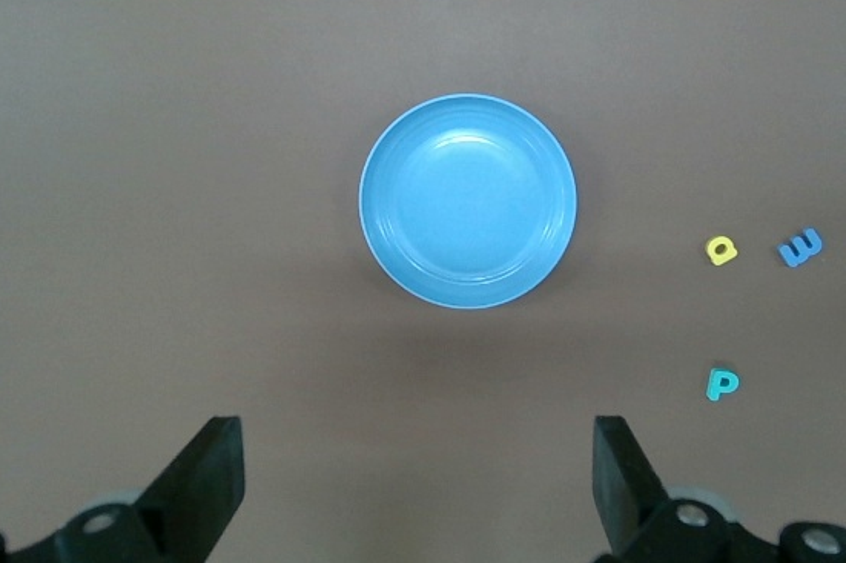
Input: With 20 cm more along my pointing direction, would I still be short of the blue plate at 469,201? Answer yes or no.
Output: yes
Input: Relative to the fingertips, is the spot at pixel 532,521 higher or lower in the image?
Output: In the image, the spot at pixel 532,521 appears lower than the fingertips.
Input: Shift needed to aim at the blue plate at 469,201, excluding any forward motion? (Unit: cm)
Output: The horizontal and vertical correction to target the blue plate at 469,201 is 2.0 cm to the right and 3.0 cm up.
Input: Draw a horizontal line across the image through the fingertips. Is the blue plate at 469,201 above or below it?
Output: In the image, the blue plate at 469,201 is above the fingertips.
